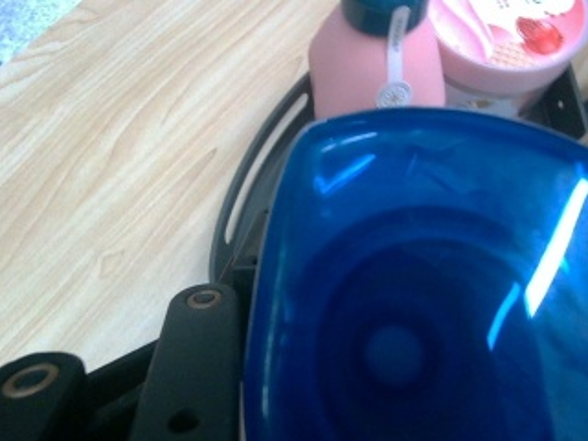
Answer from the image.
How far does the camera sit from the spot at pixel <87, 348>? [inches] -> 10.0 inches
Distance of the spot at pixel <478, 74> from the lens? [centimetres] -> 21.2 centimetres
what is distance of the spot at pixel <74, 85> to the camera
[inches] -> 12.7 inches
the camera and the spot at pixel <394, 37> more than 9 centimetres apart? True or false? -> True
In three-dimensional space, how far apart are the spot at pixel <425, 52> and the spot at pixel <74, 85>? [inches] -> 10.7 inches
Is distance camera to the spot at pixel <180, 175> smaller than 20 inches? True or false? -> True
